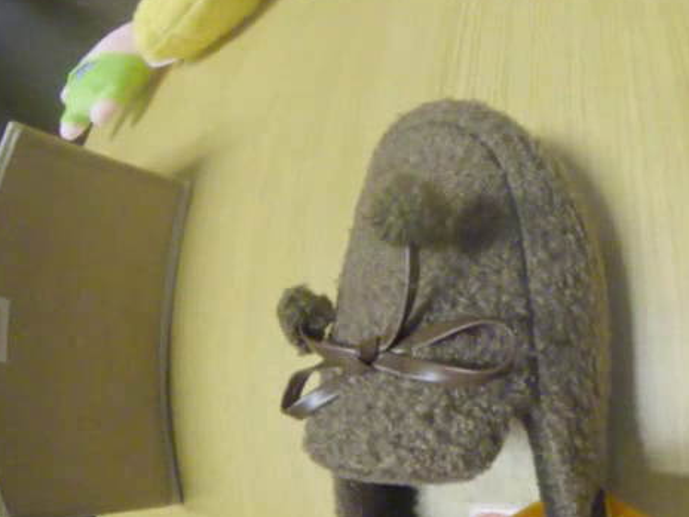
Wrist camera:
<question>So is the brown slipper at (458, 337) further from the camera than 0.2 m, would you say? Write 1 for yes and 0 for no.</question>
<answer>0</answer>
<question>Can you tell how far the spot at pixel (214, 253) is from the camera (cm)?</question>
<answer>around 32.8 cm</answer>
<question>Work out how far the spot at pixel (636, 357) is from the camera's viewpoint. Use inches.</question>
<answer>around 5.6 in</answer>
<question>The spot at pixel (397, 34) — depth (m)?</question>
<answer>around 0.293 m</answer>
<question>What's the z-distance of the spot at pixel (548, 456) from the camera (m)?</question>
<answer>around 0.104 m</answer>
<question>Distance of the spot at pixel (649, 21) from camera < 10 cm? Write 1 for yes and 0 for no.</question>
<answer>0</answer>
